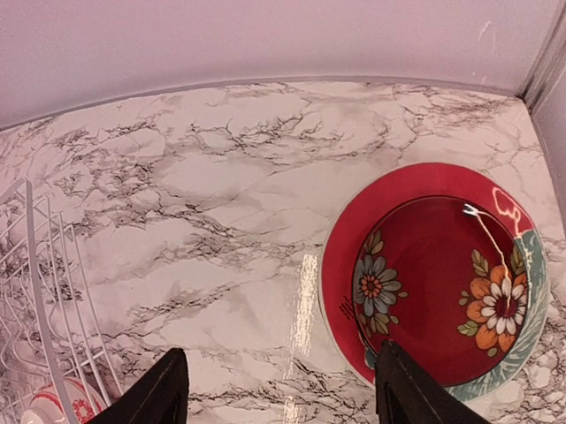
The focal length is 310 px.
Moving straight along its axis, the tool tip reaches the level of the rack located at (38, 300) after 8 centimetres.
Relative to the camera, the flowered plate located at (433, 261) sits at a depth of 23 centimetres.
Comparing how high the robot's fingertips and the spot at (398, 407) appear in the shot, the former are higher.
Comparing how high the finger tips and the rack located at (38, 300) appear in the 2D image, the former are lower.
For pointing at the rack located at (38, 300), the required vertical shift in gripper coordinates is down.
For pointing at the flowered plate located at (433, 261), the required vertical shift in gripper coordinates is down.
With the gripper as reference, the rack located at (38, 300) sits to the left.
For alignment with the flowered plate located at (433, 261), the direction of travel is right.
